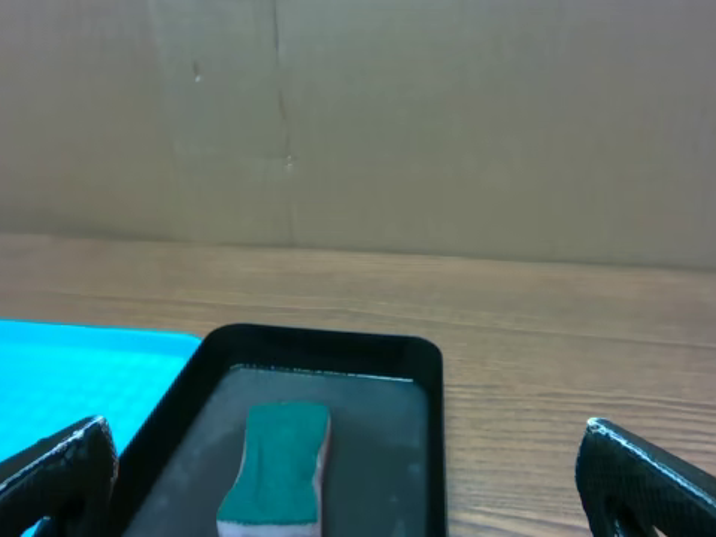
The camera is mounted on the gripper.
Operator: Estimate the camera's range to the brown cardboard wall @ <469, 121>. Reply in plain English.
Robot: Roughly 0.544 m.
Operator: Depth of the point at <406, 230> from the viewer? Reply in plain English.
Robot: Maybe 0.619 m.
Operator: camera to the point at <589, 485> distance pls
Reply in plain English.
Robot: Close to 0.092 m.
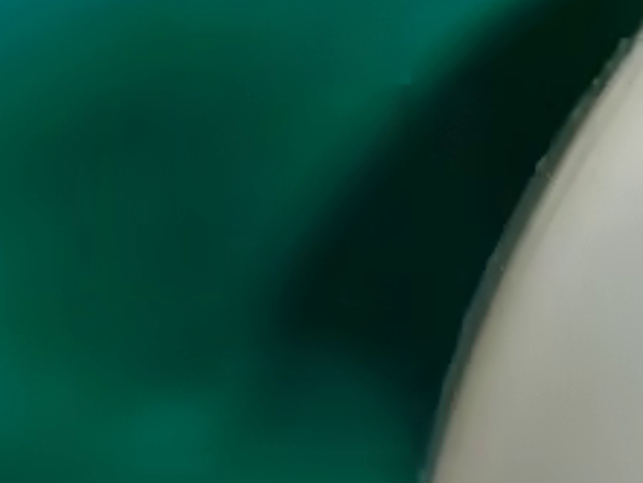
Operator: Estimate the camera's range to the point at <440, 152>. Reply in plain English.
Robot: Roughly 0.141 m.
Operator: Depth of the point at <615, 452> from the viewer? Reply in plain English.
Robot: Maybe 0.110 m.
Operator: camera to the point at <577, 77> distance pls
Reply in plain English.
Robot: Close to 0.142 m.
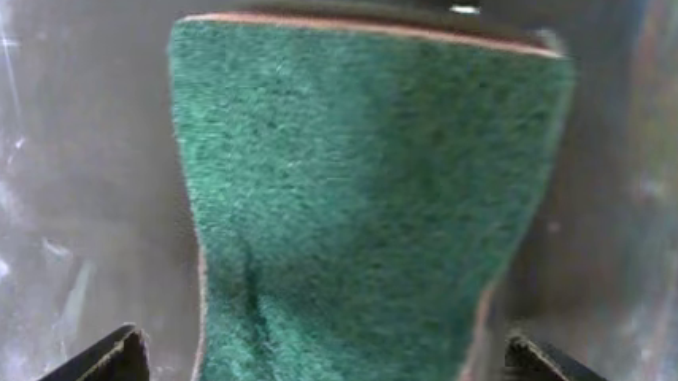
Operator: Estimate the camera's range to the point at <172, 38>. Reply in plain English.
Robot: Roughly 0.072 m.
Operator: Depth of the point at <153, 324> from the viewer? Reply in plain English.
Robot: Maybe 0.121 m.
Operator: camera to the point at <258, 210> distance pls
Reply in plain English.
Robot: Close to 0.077 m.
